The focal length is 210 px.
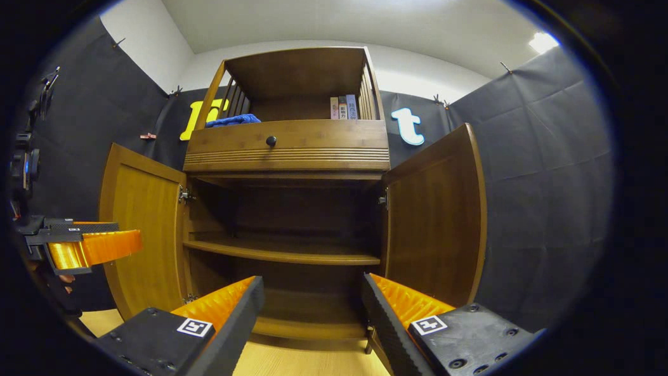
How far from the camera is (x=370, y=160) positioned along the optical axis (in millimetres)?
477

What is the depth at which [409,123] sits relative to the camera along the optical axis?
1173 millimetres

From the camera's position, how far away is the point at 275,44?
1.644 m

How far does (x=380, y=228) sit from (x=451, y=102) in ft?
4.770

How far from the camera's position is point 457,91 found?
1679mm

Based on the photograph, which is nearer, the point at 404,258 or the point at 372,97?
the point at 404,258

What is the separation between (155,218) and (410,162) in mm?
579

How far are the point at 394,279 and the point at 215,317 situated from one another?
397mm

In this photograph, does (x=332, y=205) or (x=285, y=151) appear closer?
(x=285, y=151)

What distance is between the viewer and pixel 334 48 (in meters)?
0.613

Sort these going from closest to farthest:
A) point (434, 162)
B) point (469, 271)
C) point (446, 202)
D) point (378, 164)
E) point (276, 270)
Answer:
point (469, 271) → point (446, 202) → point (434, 162) → point (378, 164) → point (276, 270)

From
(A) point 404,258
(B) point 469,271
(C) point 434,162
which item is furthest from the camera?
(A) point 404,258

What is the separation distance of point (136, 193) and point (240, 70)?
28.81 inches

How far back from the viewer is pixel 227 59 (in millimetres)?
614

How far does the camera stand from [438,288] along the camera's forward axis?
0.229 meters

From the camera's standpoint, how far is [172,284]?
357mm

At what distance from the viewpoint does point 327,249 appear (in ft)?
1.981

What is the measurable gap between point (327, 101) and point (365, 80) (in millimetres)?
286

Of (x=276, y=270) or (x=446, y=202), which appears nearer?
(x=446, y=202)

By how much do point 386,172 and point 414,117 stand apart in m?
0.968

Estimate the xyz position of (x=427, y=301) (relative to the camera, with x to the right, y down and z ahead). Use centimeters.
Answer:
(5.5, 7.2, 9.0)

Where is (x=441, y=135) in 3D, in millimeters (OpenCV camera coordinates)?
(730, -392, 1199)

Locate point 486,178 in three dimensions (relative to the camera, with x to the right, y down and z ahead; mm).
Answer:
(845, -55, 896)
